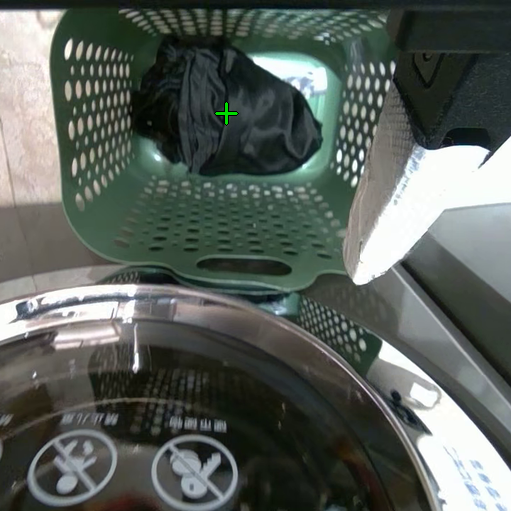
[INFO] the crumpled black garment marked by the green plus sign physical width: 0.177 m
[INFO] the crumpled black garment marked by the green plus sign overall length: 0.254 m
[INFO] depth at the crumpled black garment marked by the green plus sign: 0.621 m
